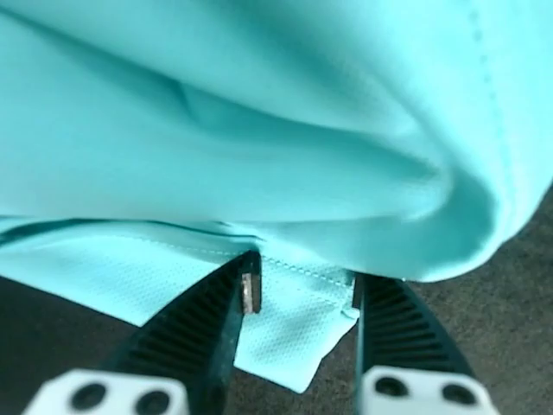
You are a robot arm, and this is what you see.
Query: How far is it from the surface at (20, 234) over to the surface at (328, 361)?
[A] 12.4 centimeters
[B] 25.1 centimeters
[C] 50.9 centimeters
Result: [A]
Query: From the viewpoint of this shot, is the surface at (94, 217) under 30 centimeters away?
[A] No
[B] Yes
Result: [B]
Query: How far back from the lens is the surface at (328, 361)?
[A] 29.6 centimeters
[B] 15.6 centimeters
[C] 56.3 centimeters
Result: [B]
Query: How far does the camera sit from the surface at (501, 283)?
[A] 29.1 centimeters
[B] 63.2 centimeters
[C] 6.2 centimeters
[D] 13.4 centimeters
Result: [D]
Query: Would you say the surface at (375, 354) is behind the surface at (20, 234), depth-wise, from the camera's view?
[A] No
[B] Yes
Result: [A]
Query: For this image, determine the depth of the surface at (186, 374).
[A] 8.2 centimeters
[B] 5.2 centimeters
Result: [A]
Query: What's the camera's distance to the surface at (143, 389)?
[A] 2.0 centimeters
[B] 7.4 centimeters
[C] 3.8 centimeters
Result: [B]
